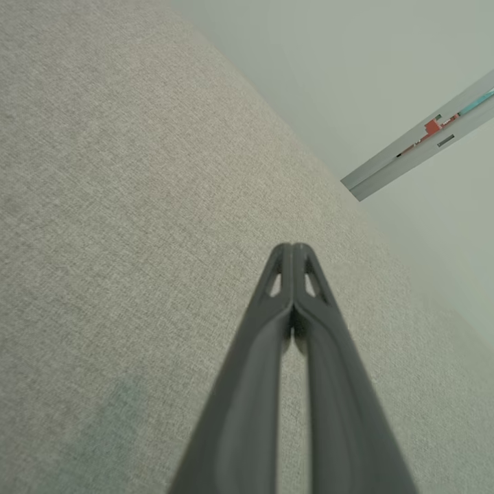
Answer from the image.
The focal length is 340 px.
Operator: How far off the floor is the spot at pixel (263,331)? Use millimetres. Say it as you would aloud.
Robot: one hundred fourteen millimetres
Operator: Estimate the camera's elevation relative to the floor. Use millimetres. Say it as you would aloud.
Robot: one hundred sixty-seven millimetres
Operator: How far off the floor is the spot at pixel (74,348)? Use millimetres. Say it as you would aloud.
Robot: zero millimetres
